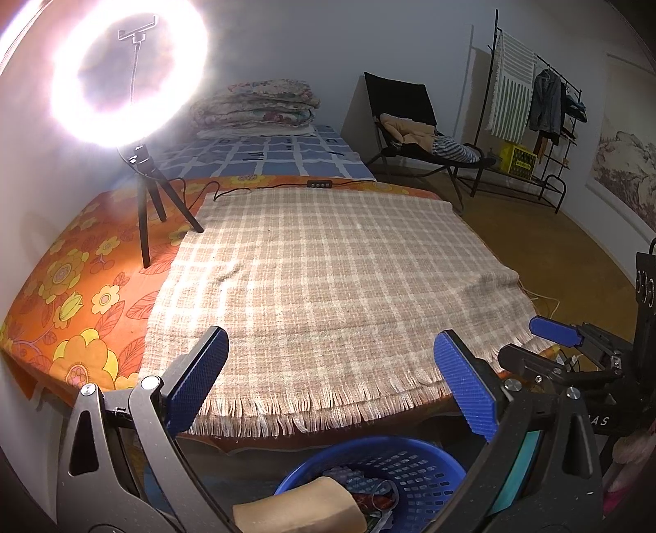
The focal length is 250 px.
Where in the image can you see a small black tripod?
[131, 74]

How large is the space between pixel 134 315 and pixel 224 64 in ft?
5.825

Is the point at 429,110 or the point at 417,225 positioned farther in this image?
the point at 429,110

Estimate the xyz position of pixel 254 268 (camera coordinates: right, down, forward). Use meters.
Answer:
(-0.114, 0.015, 0.379)

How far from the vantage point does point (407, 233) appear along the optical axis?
0.517 meters

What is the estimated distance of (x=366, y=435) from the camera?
0.245 meters

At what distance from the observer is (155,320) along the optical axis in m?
0.275

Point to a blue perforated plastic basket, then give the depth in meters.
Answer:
[414, 463], 0.262 meters

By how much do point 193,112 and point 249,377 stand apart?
1383 millimetres

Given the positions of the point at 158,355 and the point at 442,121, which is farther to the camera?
the point at 442,121

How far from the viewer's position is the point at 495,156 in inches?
65.32

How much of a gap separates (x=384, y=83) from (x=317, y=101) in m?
0.696

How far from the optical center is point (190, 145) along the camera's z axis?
1.067 meters

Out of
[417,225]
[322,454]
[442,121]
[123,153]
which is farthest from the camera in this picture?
[442,121]

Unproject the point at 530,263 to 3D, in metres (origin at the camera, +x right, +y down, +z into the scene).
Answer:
(1.141, 0.021, 1.095)

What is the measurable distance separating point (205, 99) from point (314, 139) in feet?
2.157

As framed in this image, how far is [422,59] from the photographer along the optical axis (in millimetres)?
1439

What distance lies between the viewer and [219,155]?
35.96 inches

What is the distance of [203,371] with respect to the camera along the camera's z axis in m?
0.083

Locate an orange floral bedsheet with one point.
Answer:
[78, 295]
